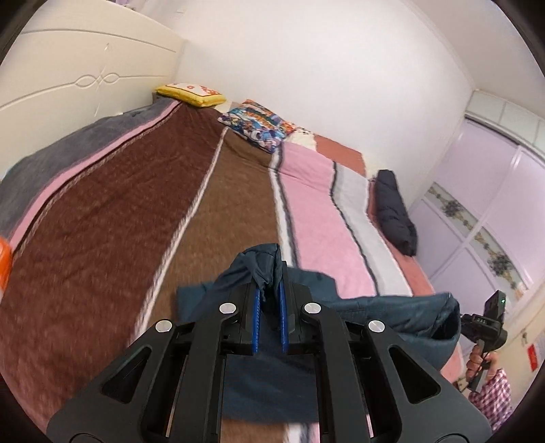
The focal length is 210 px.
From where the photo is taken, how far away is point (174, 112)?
0.91 meters

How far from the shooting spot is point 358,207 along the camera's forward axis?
51.43 inches

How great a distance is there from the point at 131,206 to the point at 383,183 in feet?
4.97

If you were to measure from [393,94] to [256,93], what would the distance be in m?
1.15

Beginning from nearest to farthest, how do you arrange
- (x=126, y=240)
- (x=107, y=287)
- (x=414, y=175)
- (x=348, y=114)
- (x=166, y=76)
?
(x=107, y=287) < (x=126, y=240) < (x=166, y=76) < (x=348, y=114) < (x=414, y=175)

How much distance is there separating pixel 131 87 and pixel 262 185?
2.782 feet

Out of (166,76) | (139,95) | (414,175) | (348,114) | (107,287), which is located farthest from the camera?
(414,175)

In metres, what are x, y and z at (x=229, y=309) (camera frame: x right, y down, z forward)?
(-0.016, 0.037, 0.077)

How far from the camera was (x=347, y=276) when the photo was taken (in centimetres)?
66.9

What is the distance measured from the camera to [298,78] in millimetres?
1264

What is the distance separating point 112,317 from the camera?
9.93 inches

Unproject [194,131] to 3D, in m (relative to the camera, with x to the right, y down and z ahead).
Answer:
(-0.379, -0.443, 0.945)

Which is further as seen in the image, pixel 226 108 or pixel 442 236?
pixel 442 236

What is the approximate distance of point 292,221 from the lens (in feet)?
2.53

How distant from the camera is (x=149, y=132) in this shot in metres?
0.67

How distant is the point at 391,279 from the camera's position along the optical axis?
2.594ft

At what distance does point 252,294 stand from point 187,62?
1.65 m

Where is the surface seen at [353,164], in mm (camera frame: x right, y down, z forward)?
(627, -398, 1424)

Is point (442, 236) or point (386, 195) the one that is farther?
point (442, 236)

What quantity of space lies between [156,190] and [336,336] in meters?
0.60

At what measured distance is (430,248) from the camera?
1597mm

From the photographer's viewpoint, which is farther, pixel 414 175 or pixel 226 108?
pixel 414 175

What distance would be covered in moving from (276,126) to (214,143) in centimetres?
39.4
